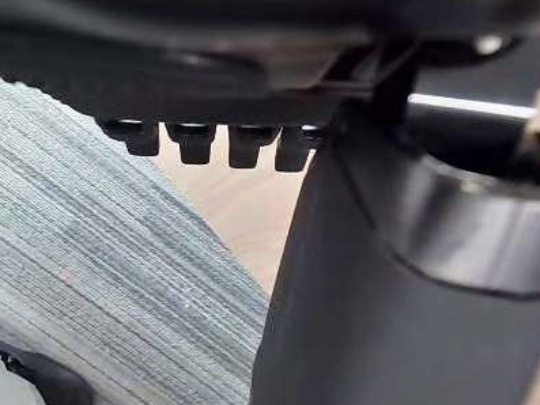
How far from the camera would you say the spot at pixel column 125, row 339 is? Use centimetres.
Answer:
approx. 54.3 cm
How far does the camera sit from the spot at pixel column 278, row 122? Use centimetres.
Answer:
approx. 7.9 cm
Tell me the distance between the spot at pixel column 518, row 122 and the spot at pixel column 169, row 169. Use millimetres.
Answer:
approx. 503 mm
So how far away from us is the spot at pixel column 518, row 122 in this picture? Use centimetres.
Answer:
approx. 5.2 cm
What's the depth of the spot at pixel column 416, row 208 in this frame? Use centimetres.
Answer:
approx. 4.6 cm
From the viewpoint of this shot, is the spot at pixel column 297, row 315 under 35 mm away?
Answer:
no
